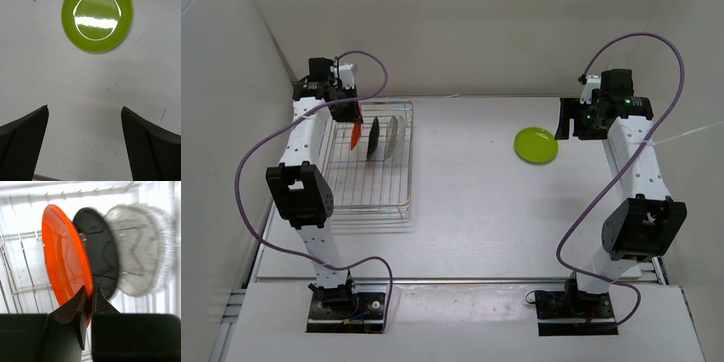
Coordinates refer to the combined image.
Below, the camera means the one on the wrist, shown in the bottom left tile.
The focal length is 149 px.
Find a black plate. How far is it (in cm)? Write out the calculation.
Position in the image: (99, 256)
Edge pixels: (85, 207), (114, 291)
Span in pixels = sqrt((114 - 85)^2 + (291 - 207)^2) = 89 px
Real span ≈ 12.5 cm
Depth = focal length * real span / span in pixels = 149 * 12.5 / 89 = 20.9 cm
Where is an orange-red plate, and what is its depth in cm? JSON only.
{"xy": [63, 262], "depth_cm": 21.2}
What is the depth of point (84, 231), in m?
0.228
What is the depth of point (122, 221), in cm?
24.4
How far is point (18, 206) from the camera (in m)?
0.272
